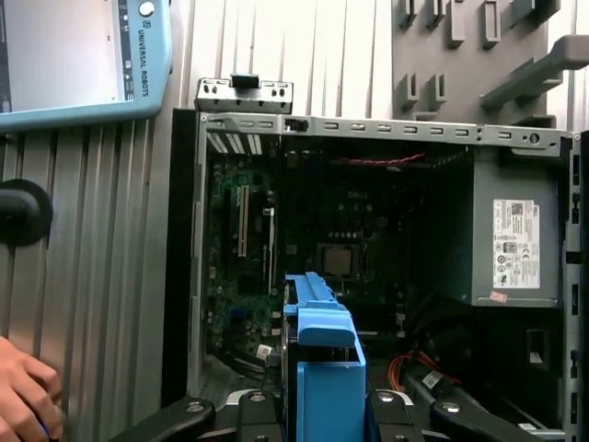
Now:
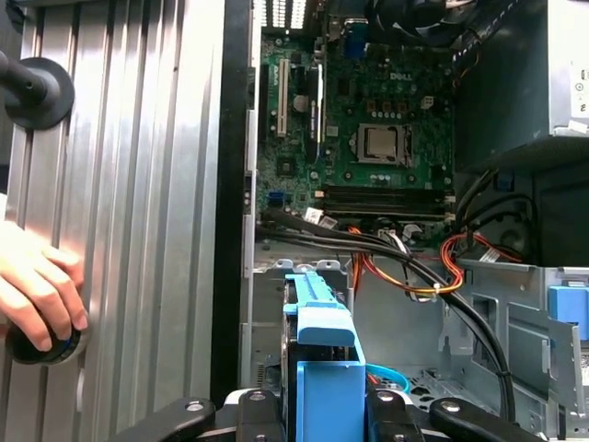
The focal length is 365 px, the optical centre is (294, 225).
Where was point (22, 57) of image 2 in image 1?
[4, 179]
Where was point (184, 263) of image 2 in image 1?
[155, 369]
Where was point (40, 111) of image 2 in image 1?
[22, 230]
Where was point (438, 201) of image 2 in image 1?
[390, 315]
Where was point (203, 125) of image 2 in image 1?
hidden
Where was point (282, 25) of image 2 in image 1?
[242, 152]
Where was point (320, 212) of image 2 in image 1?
[271, 345]
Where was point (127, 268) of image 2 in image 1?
[103, 373]
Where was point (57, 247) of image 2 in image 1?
[38, 354]
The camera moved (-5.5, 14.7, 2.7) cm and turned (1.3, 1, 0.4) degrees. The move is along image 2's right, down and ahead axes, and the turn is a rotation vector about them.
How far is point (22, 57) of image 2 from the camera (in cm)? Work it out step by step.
Match in image 1: (4, 179)
Lens distortion: small
Without the rotation = (4, 179) rotated by (-1.3, -1, -0.4) degrees = (-6, 189)
Parallax in y = 189 − 57 = 132 px
Pixels from centre = 189 − 225 = -36 px
Depth = (focal length × move down − pixels from centre × move ahead) / parallax = (365 × 14.7 − (-36) × 2.7) / 132 = (5365.5 − (-97.2)) / 132 = 5462.7 / 132 = 41.4 cm
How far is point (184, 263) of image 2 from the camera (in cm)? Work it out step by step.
Match in image 1: (155, 369)
Lens distortion: small
Without the rotation = (155, 369) rotated by (-1.3, -1, -0.4) degrees = (147, 381)
Parallax in y = 381 − 263 = 118 px
Pixels from centre = 381 − 225 = 156 px
Depth = (focal length × move down − pixels from centre × move ahead) / parallax = (365 × 14.7 − 156 × 2.7) / 118 = (5365.5 − 421.2) / 118 = 4944.3 / 118 = 41.9 cm
